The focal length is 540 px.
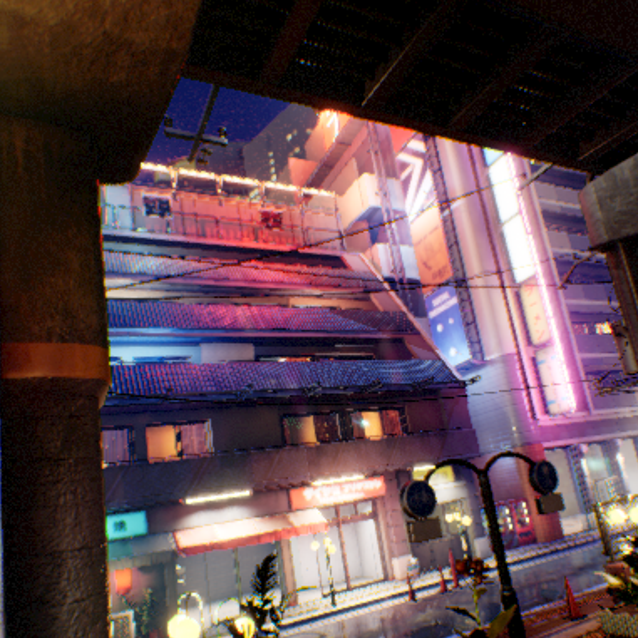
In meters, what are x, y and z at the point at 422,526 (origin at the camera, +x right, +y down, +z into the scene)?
(1.49, 2.97, 7.26)

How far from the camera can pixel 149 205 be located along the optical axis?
2799 cm

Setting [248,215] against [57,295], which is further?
[248,215]

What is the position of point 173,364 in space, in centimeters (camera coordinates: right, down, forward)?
(-506, 171, 1915)

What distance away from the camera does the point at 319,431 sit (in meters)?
21.1

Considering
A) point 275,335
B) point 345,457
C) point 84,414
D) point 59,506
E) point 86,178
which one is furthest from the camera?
point 275,335

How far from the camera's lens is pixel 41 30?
14.7 ft

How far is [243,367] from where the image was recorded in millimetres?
19987

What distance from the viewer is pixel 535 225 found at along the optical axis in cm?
3055

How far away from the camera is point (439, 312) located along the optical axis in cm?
2897

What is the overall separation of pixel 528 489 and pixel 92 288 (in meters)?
23.7

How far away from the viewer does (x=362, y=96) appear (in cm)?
921

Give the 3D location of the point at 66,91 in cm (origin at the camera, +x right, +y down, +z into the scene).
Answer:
(-230, -205, 535)

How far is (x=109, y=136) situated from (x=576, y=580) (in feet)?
55.2

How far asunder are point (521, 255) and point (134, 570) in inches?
883

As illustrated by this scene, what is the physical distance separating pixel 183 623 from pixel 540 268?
2789cm

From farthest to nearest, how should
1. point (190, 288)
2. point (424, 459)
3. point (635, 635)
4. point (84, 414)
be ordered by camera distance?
point (190, 288) → point (424, 459) → point (635, 635) → point (84, 414)

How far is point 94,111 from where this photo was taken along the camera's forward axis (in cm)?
573

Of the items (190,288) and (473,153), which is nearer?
(190,288)

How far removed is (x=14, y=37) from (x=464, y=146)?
28.6 metres

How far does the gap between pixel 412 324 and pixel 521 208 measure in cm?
837

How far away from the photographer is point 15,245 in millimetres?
5371
